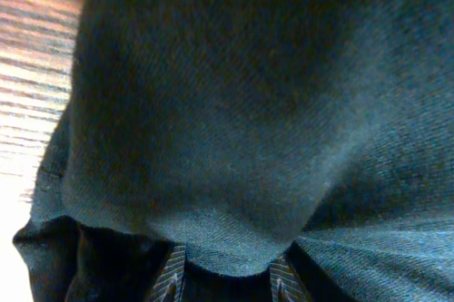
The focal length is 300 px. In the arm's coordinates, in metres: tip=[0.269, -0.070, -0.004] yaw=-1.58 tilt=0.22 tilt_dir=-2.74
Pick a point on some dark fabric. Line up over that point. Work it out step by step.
Dark fabric: at (291, 114)
Where the gripper would land: (225, 243)
Offset right in the image ≈ 0.015 m
Offset up in the image ≈ 0.050 m
Image right, in the arm's axes = (cos(yaw), sin(yaw)) = (cos(-1.58), sin(-1.58)) = (-0.009, -1.000)
Image up, in the arm's axes = (-sin(yaw), cos(yaw)) = (1.000, -0.009)
Move = offset right × image right + offset up × image up = 0.015 × (-0.009, -1.000) + 0.050 × (1.000, -0.009) = (0.050, -0.015) m
Target = tip + move = (0.269, -0.070) + (0.050, -0.015) = (0.319, -0.085) m
Length of the move = √(0.050² + (-0.015)²) = 0.052 m
Already lined up (within 0.02 m)? 0.052 ≥ 0.02, so no
